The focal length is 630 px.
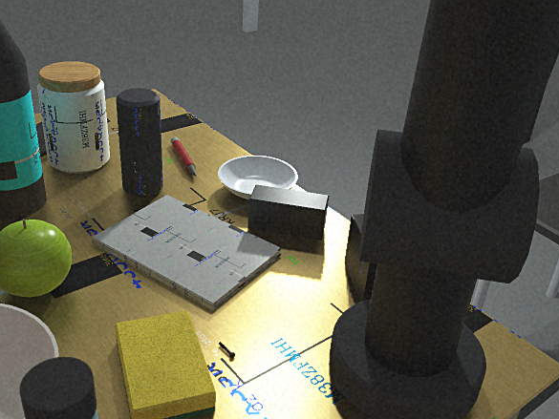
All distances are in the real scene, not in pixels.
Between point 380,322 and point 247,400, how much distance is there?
0.137m

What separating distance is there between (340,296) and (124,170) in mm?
326

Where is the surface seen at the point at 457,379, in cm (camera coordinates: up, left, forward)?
(-14.7, -15.3, 55.0)

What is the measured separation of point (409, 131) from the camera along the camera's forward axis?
437 millimetres

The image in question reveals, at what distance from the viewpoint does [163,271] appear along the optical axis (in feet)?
2.258

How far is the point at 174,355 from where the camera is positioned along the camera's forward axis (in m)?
0.566

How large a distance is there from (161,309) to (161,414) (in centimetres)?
14.4

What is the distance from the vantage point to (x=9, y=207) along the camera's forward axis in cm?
76.1

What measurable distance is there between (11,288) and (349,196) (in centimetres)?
184.1

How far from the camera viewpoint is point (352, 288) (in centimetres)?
70.0

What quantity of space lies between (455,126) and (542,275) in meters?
1.818

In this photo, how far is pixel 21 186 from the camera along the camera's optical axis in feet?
2.475

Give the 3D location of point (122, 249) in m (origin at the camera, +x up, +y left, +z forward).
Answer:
(-0.045, 0.177, 0.717)

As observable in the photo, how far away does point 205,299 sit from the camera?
655 millimetres

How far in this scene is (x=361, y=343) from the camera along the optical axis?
580 millimetres

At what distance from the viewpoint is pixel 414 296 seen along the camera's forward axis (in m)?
0.506

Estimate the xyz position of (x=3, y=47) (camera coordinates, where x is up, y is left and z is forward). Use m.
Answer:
(0.175, 0.297, 0.677)
